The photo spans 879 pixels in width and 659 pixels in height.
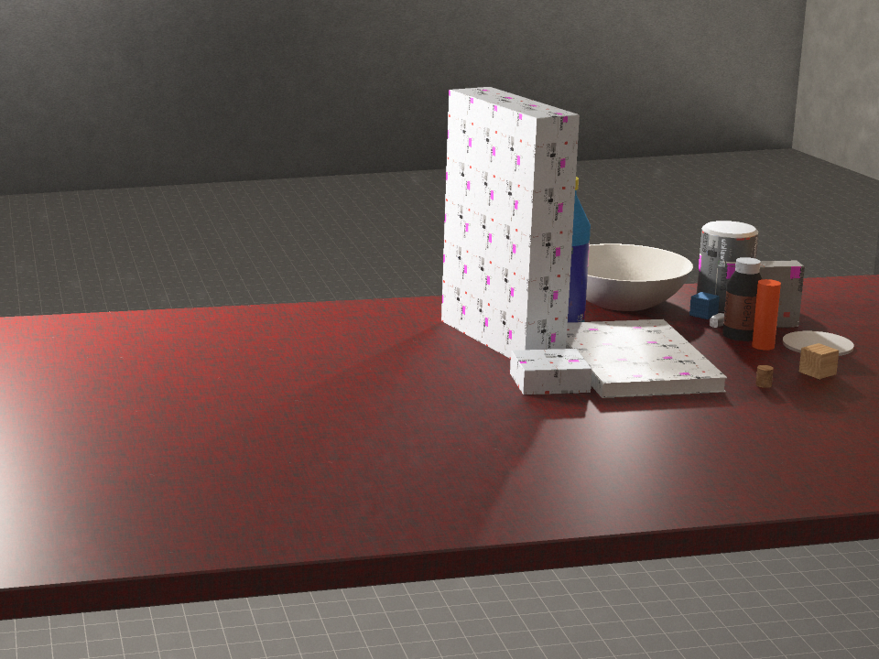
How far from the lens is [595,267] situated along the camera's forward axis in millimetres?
2306

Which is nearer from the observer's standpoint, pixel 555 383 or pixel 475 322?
pixel 555 383

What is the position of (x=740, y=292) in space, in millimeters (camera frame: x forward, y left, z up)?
(2092, -375, 46)

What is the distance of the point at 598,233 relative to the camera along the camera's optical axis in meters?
5.088

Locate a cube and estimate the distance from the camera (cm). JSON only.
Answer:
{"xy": [704, 305], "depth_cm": 218.6}

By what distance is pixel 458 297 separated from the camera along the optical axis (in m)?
2.103

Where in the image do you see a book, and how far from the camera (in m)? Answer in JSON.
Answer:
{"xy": [642, 359], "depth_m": 1.977}

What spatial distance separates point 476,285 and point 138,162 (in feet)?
11.700

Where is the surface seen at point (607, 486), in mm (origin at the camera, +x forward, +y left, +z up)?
(1662, -166, -156)

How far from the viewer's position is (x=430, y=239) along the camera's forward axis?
16.294 feet

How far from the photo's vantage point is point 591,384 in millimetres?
1934

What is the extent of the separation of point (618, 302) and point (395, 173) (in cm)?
364.7

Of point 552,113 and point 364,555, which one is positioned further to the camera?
point 552,113

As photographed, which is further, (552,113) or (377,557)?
(552,113)

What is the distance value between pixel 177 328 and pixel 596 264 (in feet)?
1.941

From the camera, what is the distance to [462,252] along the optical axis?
207.8 cm

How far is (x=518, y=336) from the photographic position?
6.539ft

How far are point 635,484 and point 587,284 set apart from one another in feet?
1.808

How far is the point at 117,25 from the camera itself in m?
5.283
